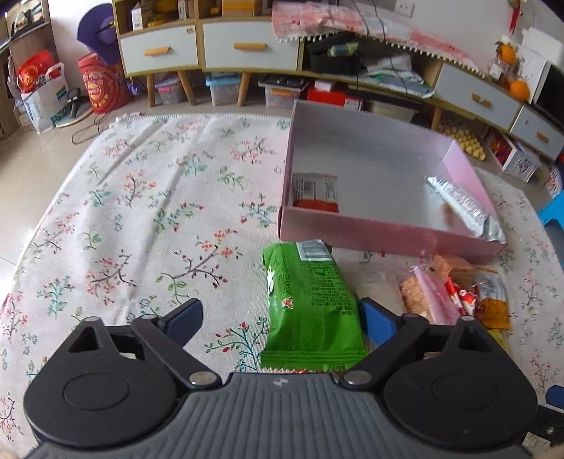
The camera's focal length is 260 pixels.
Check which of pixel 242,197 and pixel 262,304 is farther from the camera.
pixel 242,197
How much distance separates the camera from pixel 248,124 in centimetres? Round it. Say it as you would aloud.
thirty-three centimetres
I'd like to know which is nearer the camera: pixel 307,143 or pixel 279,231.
pixel 279,231
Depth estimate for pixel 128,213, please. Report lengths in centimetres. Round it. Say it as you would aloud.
twenty-four centimetres
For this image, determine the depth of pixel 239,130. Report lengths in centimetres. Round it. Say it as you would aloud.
thirty-two centimetres
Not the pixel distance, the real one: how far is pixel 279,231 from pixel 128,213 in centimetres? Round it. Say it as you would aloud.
sixteen centimetres
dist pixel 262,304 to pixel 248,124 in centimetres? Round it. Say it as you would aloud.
twenty-five centimetres
